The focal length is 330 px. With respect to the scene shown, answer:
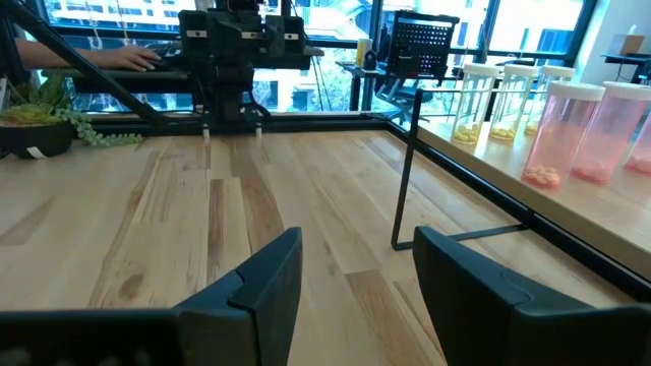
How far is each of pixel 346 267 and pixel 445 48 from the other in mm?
2409

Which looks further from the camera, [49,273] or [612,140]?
[49,273]

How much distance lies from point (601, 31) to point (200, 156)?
16.789 feet

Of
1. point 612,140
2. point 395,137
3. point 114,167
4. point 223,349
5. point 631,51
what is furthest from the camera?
point 631,51

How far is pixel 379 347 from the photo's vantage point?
26.4 centimetres

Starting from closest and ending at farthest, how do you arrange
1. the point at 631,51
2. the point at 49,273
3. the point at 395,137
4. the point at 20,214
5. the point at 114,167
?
the point at 49,273
the point at 20,214
the point at 114,167
the point at 395,137
the point at 631,51

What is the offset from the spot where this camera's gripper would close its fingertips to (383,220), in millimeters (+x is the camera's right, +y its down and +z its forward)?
(58, 31, 329)

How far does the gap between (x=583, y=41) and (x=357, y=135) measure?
4.916 m

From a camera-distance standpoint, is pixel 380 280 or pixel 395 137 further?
pixel 395 137

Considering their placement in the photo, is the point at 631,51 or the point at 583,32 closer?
the point at 631,51

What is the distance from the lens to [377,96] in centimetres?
353.9

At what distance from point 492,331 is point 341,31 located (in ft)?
12.067

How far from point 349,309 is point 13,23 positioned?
0.710 metres

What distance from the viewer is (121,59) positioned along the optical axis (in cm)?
92.3

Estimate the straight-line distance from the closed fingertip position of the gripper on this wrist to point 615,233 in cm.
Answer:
14.0

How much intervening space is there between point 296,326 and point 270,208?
7.63 inches

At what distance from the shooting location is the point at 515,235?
1.402 feet

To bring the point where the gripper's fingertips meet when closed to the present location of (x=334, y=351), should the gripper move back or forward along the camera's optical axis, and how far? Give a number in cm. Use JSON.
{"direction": "forward", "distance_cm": 14.8}

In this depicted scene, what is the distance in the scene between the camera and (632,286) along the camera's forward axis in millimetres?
344

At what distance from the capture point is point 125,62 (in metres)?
0.929

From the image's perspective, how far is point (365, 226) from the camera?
422 millimetres

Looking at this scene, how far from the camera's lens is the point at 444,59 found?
7.878ft

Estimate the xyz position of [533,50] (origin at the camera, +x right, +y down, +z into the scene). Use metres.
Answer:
(2.549, -1.681, 4.142)

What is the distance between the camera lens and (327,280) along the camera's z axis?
0.328 meters

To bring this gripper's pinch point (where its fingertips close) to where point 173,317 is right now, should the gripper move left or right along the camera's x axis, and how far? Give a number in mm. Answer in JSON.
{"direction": "left", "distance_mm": 28}

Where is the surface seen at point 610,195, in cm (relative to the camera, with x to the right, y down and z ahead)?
(17.2, 0.8, 20.1)

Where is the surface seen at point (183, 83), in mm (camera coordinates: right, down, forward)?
(-446, -297, 983)
